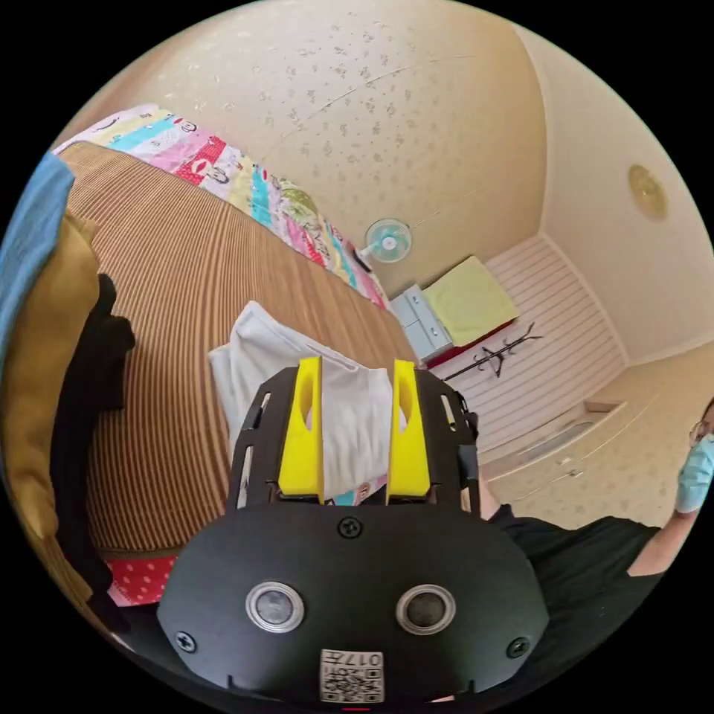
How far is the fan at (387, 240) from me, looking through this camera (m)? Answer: 1.497 meters.
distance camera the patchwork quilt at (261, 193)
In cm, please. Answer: 72.3 centimeters.
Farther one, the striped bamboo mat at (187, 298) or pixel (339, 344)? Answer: Pixel (339, 344).
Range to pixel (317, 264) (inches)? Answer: 35.0 inches.
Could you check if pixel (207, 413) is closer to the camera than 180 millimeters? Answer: No.
